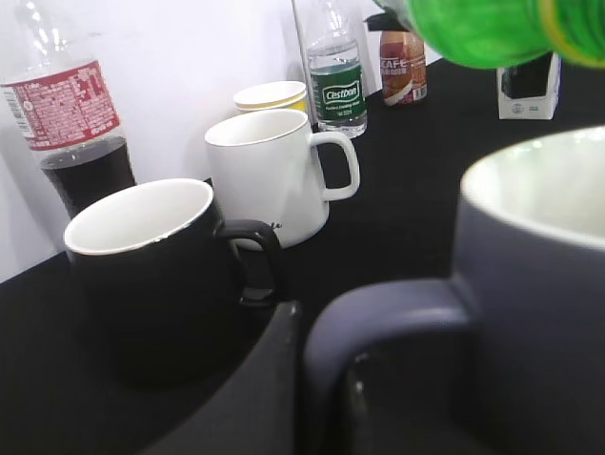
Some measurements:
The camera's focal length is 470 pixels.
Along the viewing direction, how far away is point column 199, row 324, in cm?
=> Maybe 24.0 centimetres.
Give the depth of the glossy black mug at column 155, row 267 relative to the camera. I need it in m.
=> 0.222 metres.
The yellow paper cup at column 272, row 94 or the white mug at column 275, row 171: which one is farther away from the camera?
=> I think the yellow paper cup.
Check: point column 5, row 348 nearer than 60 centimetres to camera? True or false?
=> True
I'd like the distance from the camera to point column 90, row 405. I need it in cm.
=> About 24.6 centimetres.
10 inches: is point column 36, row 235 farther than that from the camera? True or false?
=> True
